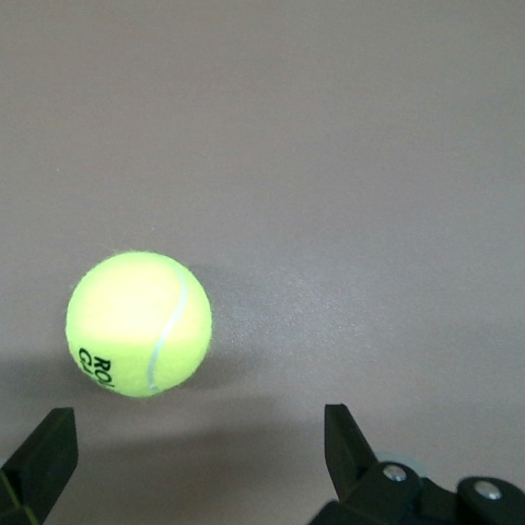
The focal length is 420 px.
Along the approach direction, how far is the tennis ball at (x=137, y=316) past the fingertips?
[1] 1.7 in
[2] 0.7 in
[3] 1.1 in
[2] 0.7 in

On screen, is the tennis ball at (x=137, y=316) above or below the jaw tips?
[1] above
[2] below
[1] above

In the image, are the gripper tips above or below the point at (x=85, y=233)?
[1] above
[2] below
[2] below

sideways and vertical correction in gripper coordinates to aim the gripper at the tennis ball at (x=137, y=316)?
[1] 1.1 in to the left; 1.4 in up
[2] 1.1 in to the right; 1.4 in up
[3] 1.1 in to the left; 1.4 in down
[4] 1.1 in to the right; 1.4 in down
[1] 1.1 in to the left; 1.4 in up

